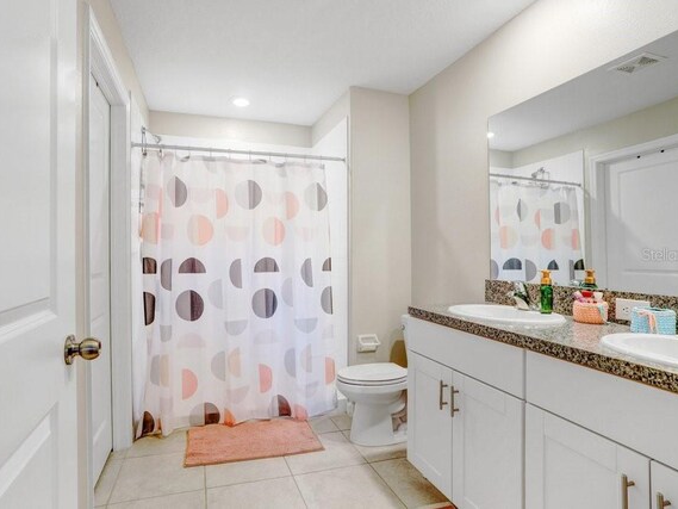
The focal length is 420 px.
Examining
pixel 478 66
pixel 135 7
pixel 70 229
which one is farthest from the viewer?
pixel 478 66

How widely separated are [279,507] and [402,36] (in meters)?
2.46

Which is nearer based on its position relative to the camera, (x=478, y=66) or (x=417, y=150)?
(x=478, y=66)

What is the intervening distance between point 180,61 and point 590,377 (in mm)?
2653

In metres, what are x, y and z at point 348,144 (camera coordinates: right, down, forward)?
(0.07, -0.78, 2.94)

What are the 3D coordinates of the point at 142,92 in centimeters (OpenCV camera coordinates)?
(-142, -117, 298)

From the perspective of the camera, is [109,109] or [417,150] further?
[417,150]

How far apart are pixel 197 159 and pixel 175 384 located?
58.4 inches

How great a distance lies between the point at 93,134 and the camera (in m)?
1.99

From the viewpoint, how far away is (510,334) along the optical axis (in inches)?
56.9

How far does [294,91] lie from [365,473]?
252cm

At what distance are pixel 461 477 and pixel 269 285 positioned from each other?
1.68 metres

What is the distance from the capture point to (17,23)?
0.60 m

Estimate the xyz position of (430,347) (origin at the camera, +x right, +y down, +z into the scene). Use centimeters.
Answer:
(42, 43, 192)

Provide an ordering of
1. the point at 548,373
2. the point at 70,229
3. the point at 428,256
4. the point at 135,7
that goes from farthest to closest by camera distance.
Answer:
the point at 428,256 > the point at 135,7 > the point at 548,373 > the point at 70,229

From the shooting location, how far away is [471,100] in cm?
245

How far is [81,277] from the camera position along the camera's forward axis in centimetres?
143

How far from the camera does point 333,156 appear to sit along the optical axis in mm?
3296

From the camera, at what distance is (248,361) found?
9.28ft

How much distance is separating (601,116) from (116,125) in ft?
8.02

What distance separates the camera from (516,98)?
2141 mm

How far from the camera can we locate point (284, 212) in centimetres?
293
